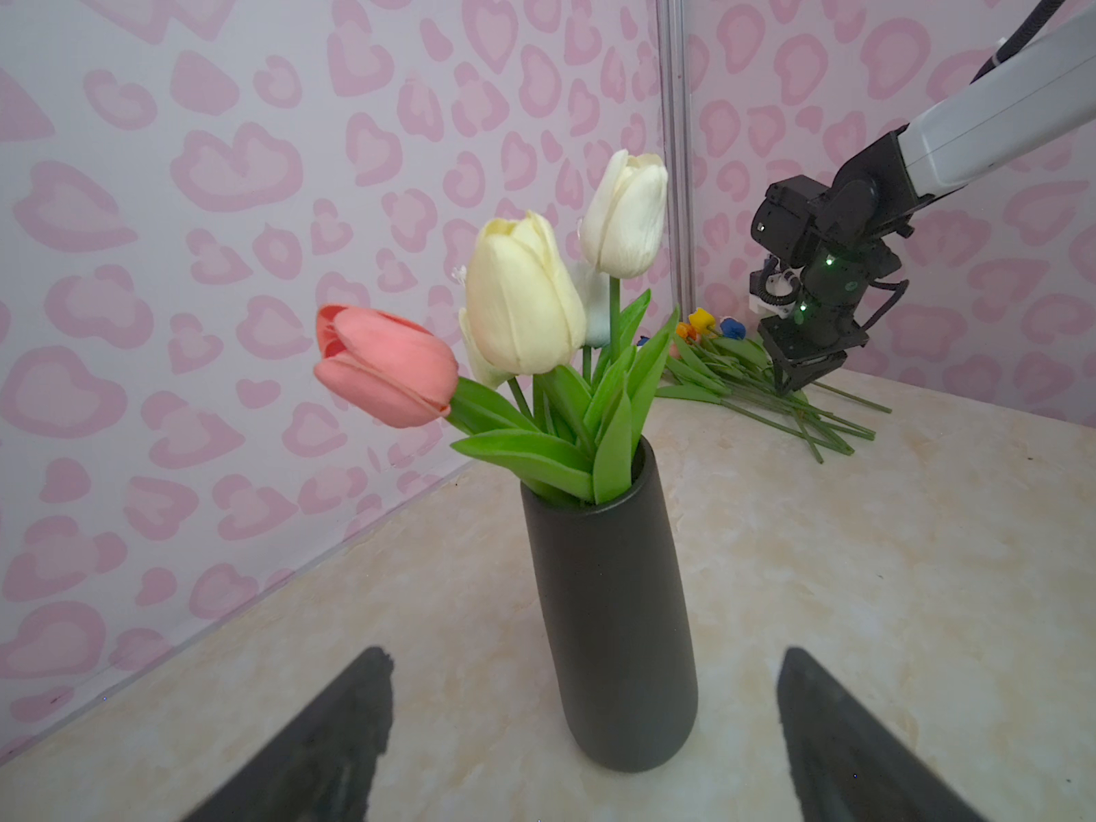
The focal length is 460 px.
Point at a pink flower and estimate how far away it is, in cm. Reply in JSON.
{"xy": [386, 367], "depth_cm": 14.0}
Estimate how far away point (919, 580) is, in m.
0.38
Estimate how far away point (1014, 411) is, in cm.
53.0
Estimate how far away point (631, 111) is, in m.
0.69
